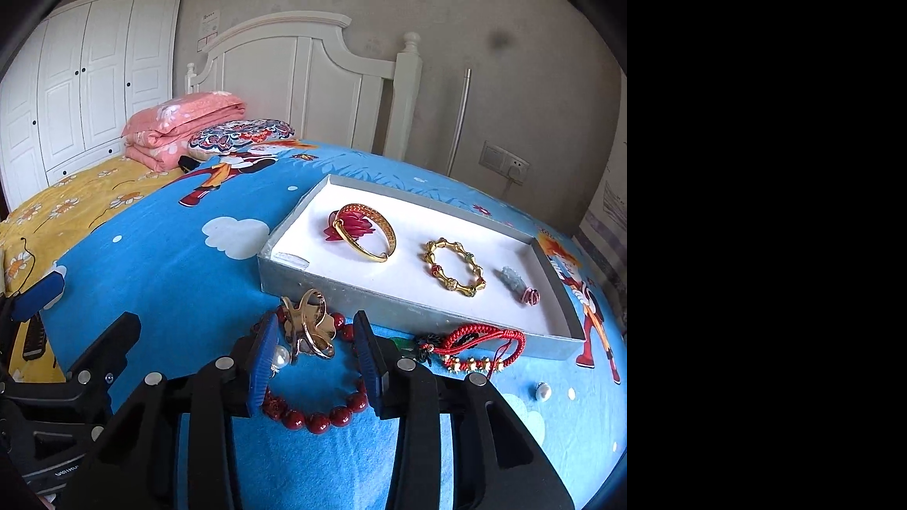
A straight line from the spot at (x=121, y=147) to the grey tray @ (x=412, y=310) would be 1.964 m long.
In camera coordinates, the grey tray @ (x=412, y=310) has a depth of 0.134 m.
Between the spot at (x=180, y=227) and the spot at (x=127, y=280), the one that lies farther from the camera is the spot at (x=180, y=227).
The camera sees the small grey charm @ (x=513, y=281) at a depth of 0.182 m.
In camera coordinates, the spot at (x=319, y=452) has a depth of 0.092 m.
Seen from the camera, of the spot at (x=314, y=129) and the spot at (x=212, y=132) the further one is the spot at (x=314, y=129).
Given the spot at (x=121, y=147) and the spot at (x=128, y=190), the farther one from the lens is the spot at (x=121, y=147).
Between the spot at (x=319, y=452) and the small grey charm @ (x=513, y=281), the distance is 0.229 m.
